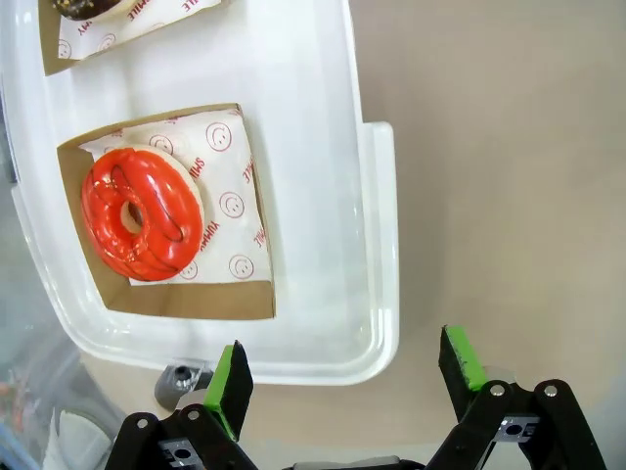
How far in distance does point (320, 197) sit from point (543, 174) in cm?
14.9

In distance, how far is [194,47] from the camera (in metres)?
0.186

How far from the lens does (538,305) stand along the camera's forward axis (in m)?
0.234

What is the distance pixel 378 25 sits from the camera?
0.175m

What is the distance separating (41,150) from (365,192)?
262 millimetres

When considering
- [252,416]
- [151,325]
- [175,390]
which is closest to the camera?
[175,390]

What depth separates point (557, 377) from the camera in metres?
0.263

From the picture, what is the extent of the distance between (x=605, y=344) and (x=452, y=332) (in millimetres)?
255

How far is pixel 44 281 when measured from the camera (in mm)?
257

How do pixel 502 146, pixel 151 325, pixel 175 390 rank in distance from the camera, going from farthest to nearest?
pixel 151 325
pixel 175 390
pixel 502 146

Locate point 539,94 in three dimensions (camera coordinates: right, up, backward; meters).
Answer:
(0.142, 0.090, -0.175)

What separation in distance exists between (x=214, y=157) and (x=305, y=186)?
60 millimetres

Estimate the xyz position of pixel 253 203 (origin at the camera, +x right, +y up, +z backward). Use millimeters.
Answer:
(-36, 23, -220)

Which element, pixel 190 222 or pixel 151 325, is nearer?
pixel 190 222

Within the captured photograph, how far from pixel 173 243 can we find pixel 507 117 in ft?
0.717

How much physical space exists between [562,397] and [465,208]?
15.0 cm

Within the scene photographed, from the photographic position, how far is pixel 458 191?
209mm

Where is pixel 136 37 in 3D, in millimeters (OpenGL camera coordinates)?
(-111, 128, -180)

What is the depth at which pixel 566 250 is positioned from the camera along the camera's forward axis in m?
0.213

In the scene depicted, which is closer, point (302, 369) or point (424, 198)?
point (424, 198)

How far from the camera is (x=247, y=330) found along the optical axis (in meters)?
0.257

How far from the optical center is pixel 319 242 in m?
0.225
